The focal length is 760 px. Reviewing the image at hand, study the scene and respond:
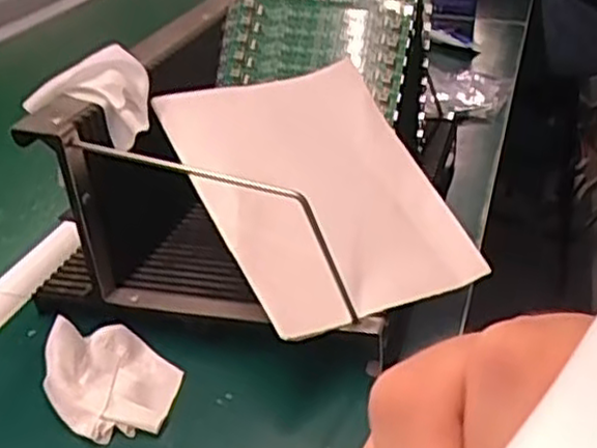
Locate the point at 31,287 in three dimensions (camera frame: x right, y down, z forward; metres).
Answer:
(-0.219, 0.053, 0.642)

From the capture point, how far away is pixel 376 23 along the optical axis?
69.1cm

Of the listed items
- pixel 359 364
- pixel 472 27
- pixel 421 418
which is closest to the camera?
pixel 421 418

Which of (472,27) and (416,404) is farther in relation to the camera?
(472,27)

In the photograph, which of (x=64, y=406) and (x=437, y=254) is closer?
(x=64, y=406)

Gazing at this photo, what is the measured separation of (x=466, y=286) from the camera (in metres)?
0.58

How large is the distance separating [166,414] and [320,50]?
1.172 feet

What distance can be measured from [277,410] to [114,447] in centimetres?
10.9

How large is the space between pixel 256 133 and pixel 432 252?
17.2 cm

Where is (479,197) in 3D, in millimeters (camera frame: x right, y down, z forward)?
(188, -28, 773)

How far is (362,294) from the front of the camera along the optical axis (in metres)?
0.59

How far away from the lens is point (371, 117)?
657mm

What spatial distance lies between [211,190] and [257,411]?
161 mm

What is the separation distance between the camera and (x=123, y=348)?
1.825ft

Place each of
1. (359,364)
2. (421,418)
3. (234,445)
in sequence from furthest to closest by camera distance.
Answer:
(359,364) → (234,445) → (421,418)

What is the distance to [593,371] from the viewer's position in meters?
0.12

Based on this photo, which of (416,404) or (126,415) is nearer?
(416,404)

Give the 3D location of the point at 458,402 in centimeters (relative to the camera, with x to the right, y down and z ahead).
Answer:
(2.8, 3.2, 13.2)

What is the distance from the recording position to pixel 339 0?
72.6 centimetres

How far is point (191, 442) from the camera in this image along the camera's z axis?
0.50 metres

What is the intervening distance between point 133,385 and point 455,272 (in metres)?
0.25

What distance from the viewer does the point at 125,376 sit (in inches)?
21.25

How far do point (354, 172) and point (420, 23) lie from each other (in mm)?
185
